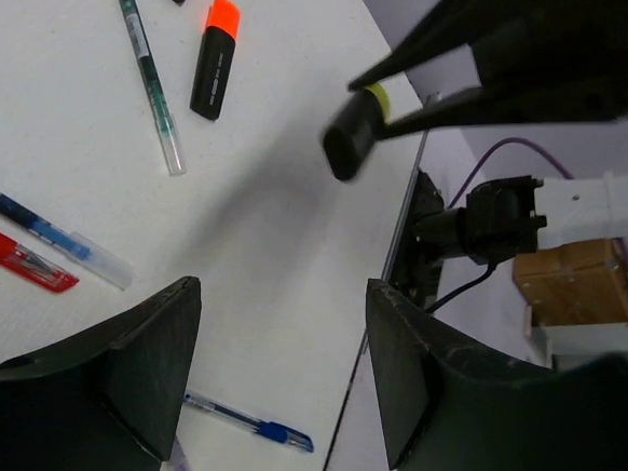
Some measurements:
> Please tell me the depth of pixel (496, 67) as seen from the camera. (in centimeters) Tell me briefly.
24cm, roughly.
> Please tell me the depth of pixel (311, 308) as seen from the camera. (in centimeters) Tell me briefly.
39cm, roughly.
> Please tell me the depth of pixel (23, 103) as seen from the camera. (in centimeters) Tell me briefly.
23cm, roughly.
> Please tell me the depth of pixel (587, 266) as seen from the camera. (in centimeters) Tell me briefly.
78cm, roughly.
> Please tell me the depth of pixel (491, 399) as seen from the camera. (in centimeters) Tell me briefly.
5cm, roughly.
> Please tell me the depth of pixel (298, 447) as seen from the camera. (in centimeters) Tell me briefly.
35cm, roughly.
